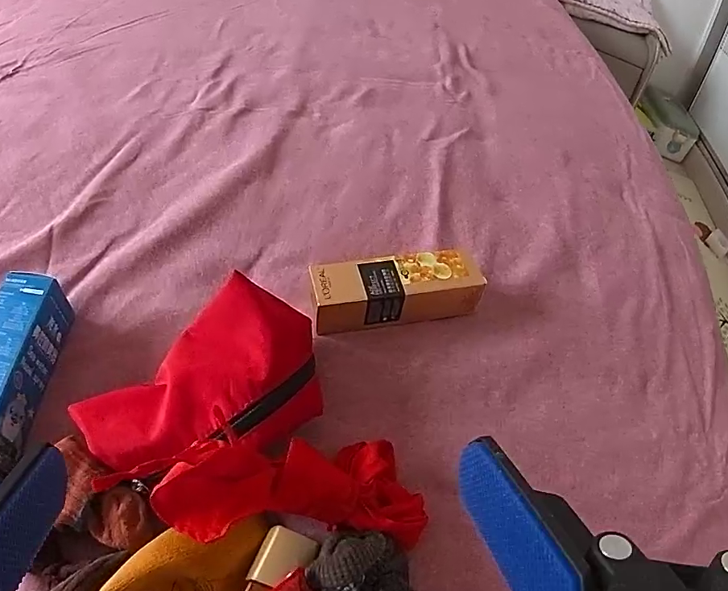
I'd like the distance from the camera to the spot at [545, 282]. 41.4 centimeters.
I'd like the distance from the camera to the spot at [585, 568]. 7.1 centimeters.
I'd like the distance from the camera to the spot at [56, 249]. 35.6 centimeters.
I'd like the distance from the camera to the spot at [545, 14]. 88.4 centimeters.
